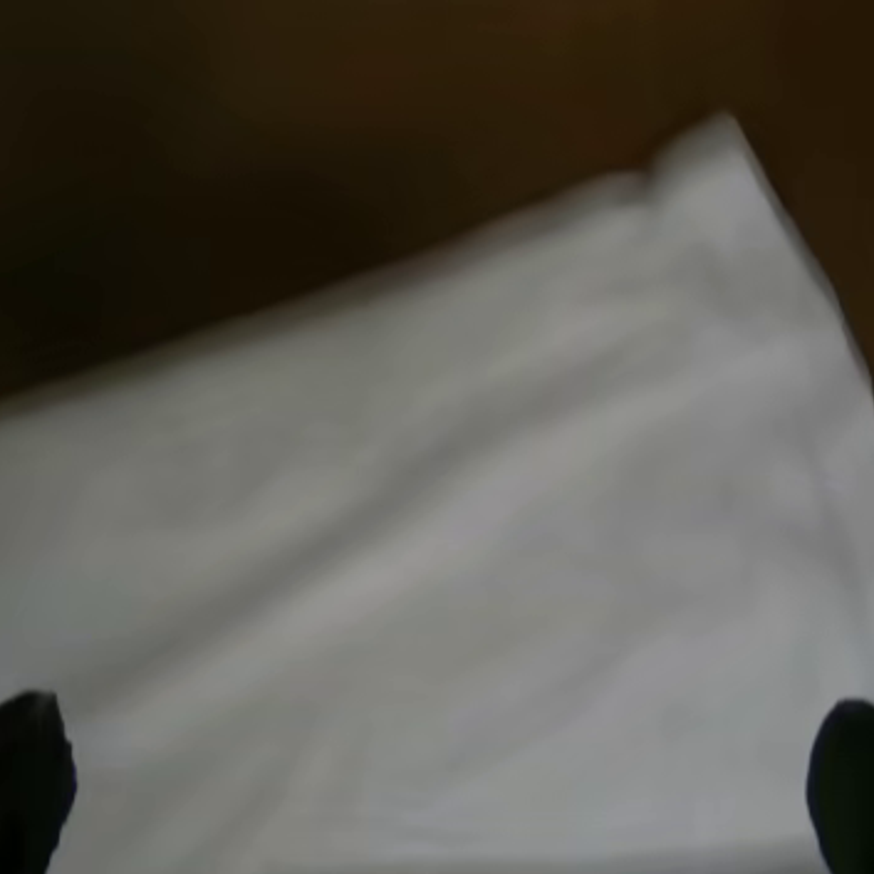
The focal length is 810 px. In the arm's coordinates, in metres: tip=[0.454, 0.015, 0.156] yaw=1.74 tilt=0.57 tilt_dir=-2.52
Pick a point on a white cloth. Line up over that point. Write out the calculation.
White cloth: pixel (451, 568)
Going straight down, the gripper lands at: (583, 594)
Error right in the picture ≈ -0.042 m
Error up in the picture ≈ 0.007 m
Picture right, in the arm's axes = (cos(yaw), sin(yaw)) = (cos(1.74), sin(1.74)) = (-0.168, 0.986)
Picture up, in the arm's axes = (-sin(yaw), cos(yaw)) = (-0.986, -0.168)
Move = error right × picture right + error up × picture up = -0.042 × (-0.168, 0.986) + 0.007 × (-0.986, -0.168) = (0.000, -0.043) m
Target = tip + move = (0.454, 0.015) + (0.000, -0.043) = (0.454, -0.028) m
Distance to move = √(0.000² + (-0.043)²) = 0.043 m
Lined up before moving (within 0.02 m)? 0.043 ≥ 0.02, so no
